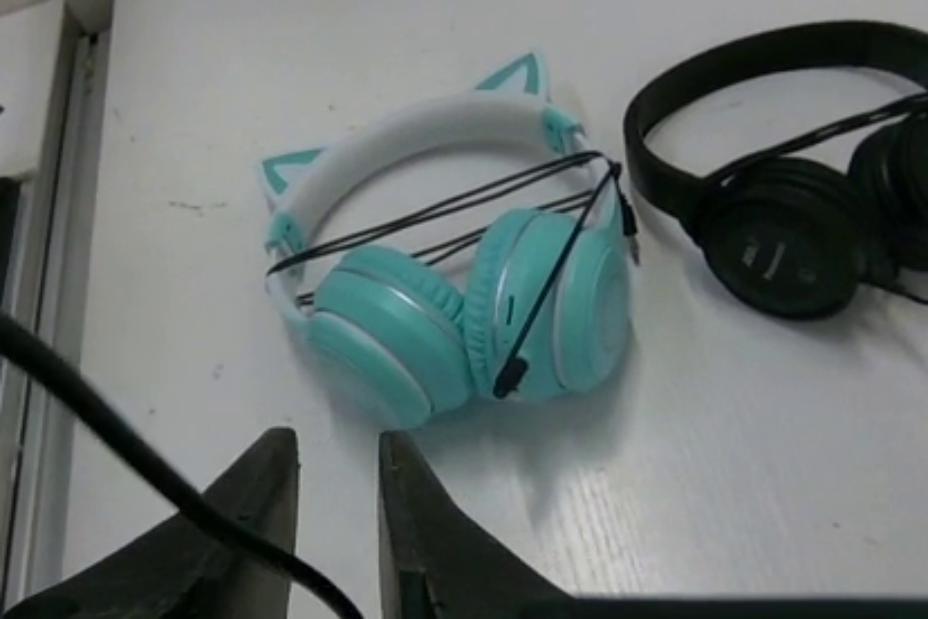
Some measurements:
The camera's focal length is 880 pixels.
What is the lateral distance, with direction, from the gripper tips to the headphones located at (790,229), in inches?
6.8 in to the right, approximately.

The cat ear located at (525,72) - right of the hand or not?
Yes

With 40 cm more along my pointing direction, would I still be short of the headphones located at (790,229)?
No

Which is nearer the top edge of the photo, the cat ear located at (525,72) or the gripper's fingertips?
The cat ear located at (525,72) is nearer the top of the photo than the gripper's fingertips.

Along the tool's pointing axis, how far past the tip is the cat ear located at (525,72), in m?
The cat ear located at (525,72) is 0.331 m ahead.

